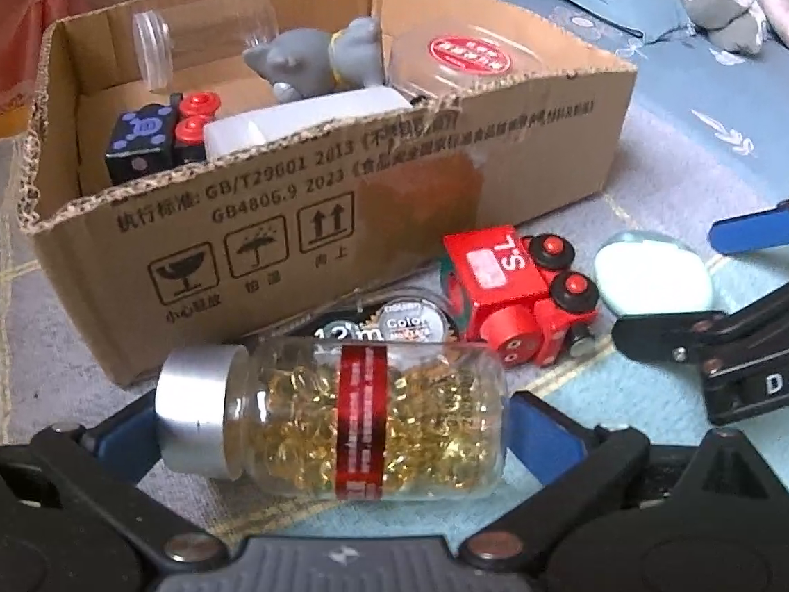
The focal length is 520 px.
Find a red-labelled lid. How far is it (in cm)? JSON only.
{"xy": [468, 56], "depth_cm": 23.8}
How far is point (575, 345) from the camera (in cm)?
16.6
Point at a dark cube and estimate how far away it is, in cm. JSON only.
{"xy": [142, 143], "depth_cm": 19.8}
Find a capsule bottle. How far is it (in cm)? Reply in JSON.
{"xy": [350, 424], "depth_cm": 12.3}
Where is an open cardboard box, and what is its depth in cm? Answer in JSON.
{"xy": [280, 195], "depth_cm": 14.9}
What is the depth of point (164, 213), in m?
0.132
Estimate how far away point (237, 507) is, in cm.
14.4
